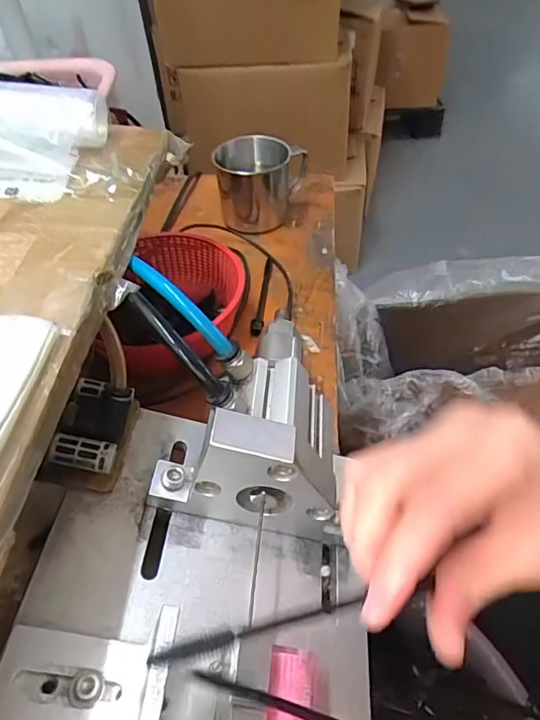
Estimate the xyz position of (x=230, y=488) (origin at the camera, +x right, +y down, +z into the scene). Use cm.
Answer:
(-1.8, 6.0, 23.4)

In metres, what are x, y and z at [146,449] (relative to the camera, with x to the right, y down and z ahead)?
(-0.067, 0.049, 0.273)

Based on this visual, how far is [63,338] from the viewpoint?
0.660 ft

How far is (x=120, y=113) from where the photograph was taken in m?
1.475

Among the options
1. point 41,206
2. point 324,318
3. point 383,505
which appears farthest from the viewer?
point 324,318

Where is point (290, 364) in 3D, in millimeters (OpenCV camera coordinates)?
(11, 2, 259)

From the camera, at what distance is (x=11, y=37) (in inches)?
27.66

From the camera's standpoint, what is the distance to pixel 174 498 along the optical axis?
249 millimetres

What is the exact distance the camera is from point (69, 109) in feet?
0.988

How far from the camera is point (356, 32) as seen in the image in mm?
1360

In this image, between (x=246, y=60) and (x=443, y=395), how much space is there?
1.232 meters

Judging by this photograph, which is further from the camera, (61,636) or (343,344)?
(343,344)

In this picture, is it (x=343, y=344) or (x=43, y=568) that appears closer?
(x=43, y=568)

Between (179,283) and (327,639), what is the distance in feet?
1.026

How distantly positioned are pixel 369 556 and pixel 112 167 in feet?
0.825

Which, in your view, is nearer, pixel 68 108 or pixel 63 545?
pixel 63 545

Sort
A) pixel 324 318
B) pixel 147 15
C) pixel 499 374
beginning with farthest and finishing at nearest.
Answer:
pixel 147 15 > pixel 499 374 > pixel 324 318

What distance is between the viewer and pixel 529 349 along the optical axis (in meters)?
0.935

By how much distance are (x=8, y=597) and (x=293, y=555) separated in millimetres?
135

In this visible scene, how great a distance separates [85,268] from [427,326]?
2.419 ft

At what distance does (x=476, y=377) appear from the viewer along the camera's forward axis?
0.710 meters

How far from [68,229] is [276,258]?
0.241 meters

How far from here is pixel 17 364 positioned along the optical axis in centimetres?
18.2
